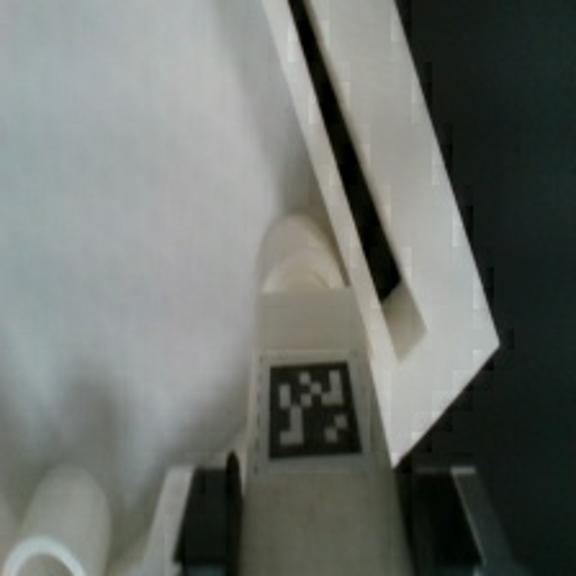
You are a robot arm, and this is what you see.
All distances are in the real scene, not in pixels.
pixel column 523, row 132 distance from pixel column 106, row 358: 18 cm.
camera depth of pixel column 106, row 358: 17 cm.
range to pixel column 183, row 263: 16 cm.
